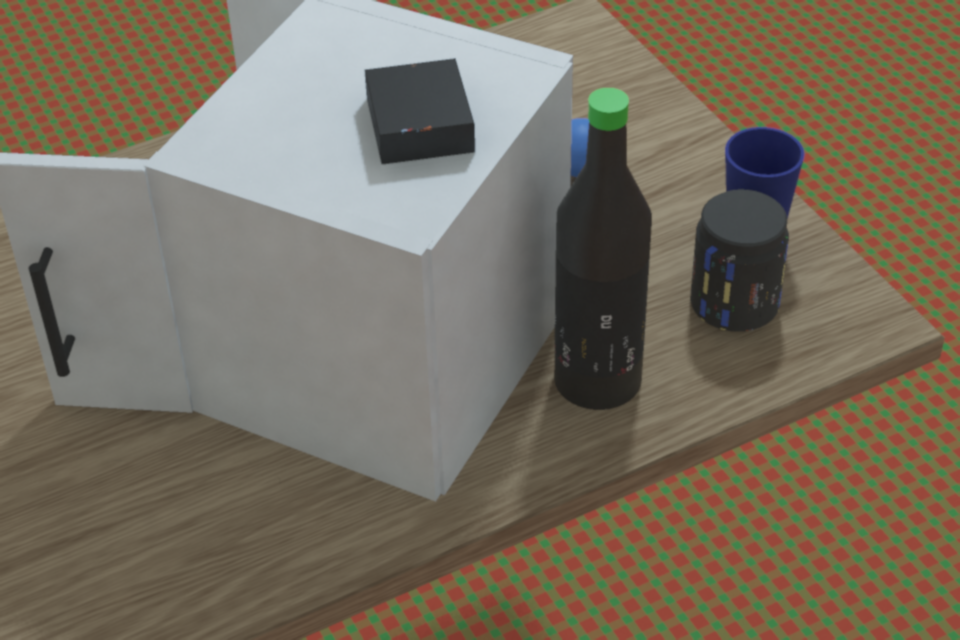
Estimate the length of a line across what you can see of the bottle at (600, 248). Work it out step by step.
True span ~ 7.4 cm
Opposite edges: (556, 248), (649, 249)
Span in the image = sqrt((649 - 556)**2 + (249 - 248)**2) = 93 px
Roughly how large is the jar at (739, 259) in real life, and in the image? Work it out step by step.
True span ~ 12.4 cm
Opposite edges: (730, 330), (748, 190)
Span in the image = sqrt((748 - 730)**2 + (330 - 190)**2) = 141 px
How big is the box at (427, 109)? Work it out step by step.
True span ~ 7.3 cm
Opposite edges: (371, 117), (468, 104)
Span in the image = sqrt((468 - 371)**2 + (117 - 104)**2) = 98 px
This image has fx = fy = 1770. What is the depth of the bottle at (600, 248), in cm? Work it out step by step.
Depth = focal length * true span / span in the image = 1770 * 7.4 / 93 = 140.8 cm
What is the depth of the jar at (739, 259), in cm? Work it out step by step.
Depth = focal length * true span / span in the image = 1770 * 12.4 / 141 = 155.7 cm
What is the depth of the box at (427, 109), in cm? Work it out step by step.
Depth = focal length * true span / span in the image = 1770 * 7.3 / 98 = 131.8 cm
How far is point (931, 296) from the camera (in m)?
2.776
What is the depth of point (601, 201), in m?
1.361
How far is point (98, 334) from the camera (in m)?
1.451
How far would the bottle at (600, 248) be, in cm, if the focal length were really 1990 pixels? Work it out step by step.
Depth = focal length * true span / span in the image = 1990 * 7.4 / 93 = 158.3 cm
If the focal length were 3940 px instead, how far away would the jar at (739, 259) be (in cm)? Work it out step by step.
Depth = focal length * true span / span in the image = 3940 * 12.4 / 141 = 346.5 cm
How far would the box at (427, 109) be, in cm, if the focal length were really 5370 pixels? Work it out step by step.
Depth = focal length * true span / span in the image = 5370 * 7.3 / 98 = 400.0 cm
